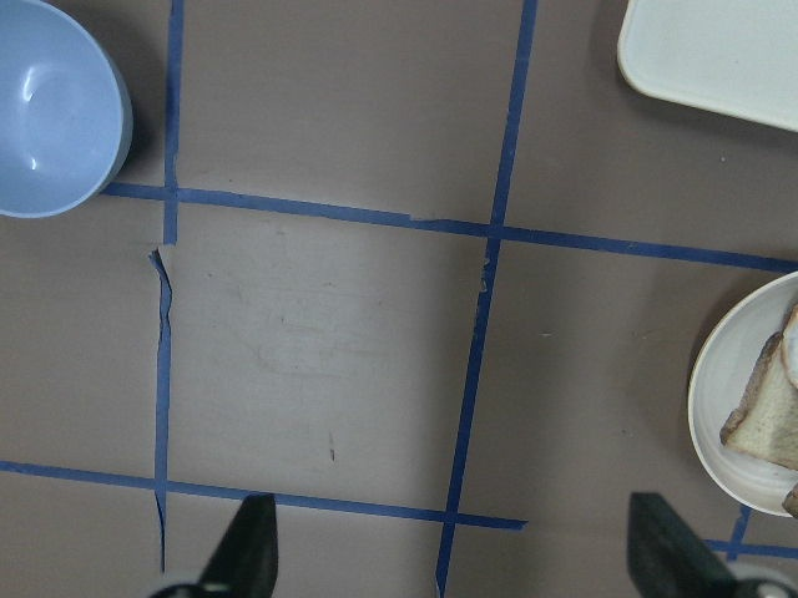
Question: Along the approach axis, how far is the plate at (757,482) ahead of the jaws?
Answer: It's 288 mm.

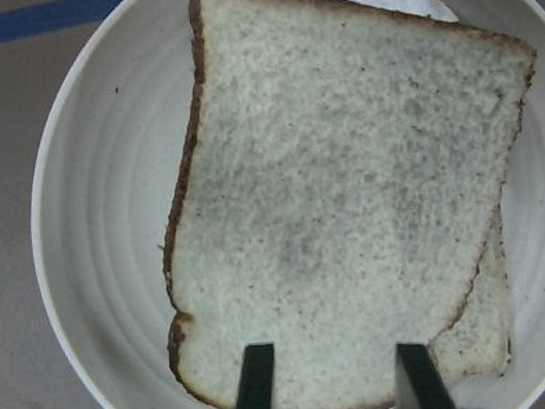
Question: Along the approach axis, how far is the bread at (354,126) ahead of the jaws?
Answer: It's 39 mm.

